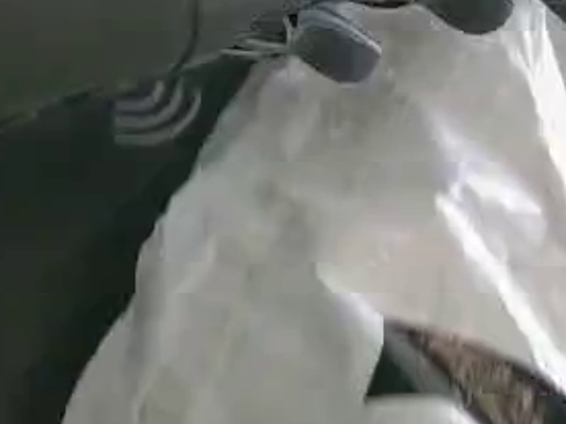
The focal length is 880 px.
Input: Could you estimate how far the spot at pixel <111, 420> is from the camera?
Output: 191 millimetres
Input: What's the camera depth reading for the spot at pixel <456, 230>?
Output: 201 millimetres
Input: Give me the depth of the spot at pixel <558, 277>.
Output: 210 millimetres
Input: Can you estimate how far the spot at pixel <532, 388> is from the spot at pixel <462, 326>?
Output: 22 millimetres
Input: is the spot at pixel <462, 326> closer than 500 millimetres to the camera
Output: yes
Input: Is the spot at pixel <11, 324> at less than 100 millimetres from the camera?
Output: no
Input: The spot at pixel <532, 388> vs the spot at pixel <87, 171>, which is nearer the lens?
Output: the spot at pixel <532, 388>
